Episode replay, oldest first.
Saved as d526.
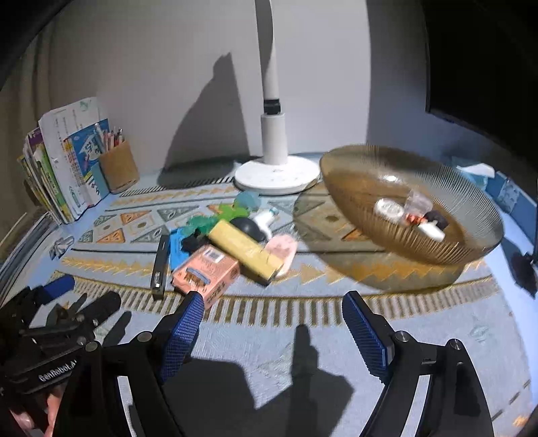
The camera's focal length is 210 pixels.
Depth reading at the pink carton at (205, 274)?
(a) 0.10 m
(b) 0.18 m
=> (b) 0.18 m
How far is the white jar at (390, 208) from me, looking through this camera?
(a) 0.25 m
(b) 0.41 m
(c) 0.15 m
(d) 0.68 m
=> (a) 0.25 m
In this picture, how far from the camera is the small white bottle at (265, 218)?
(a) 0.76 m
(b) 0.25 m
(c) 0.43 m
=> (b) 0.25 m
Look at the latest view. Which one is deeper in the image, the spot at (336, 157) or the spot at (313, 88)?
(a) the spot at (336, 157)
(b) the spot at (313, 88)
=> (b) the spot at (313, 88)
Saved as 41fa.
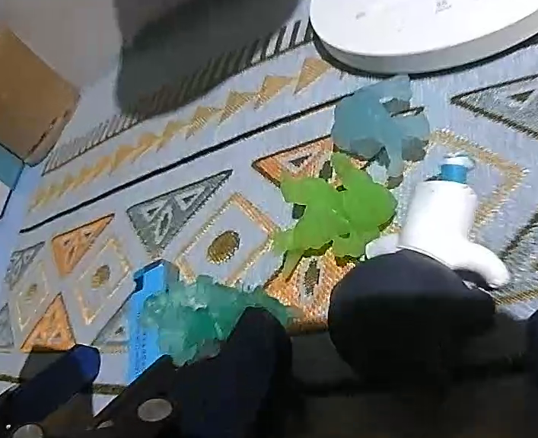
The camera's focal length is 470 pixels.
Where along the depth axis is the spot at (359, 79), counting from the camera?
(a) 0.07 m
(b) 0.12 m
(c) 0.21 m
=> (c) 0.21 m
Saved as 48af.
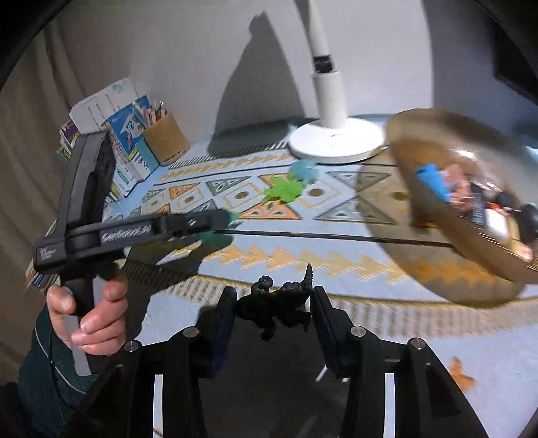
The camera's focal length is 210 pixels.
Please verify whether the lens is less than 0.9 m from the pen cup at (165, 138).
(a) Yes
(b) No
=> (a) Yes
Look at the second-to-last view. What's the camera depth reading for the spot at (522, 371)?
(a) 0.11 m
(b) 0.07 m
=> (a) 0.11 m
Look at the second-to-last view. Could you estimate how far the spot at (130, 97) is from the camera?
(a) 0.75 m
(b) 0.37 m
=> (b) 0.37 m
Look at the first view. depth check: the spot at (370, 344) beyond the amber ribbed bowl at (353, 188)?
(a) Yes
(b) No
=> (b) No
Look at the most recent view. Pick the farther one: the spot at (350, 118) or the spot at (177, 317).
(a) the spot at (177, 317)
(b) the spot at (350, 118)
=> (b) the spot at (350, 118)
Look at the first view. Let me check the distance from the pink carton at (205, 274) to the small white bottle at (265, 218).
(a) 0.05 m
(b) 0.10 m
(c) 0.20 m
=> (b) 0.10 m
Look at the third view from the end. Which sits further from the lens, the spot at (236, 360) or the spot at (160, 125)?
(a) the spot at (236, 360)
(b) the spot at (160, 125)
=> (b) the spot at (160, 125)
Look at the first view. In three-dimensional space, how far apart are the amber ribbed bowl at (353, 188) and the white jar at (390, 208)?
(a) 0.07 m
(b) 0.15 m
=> (a) 0.07 m
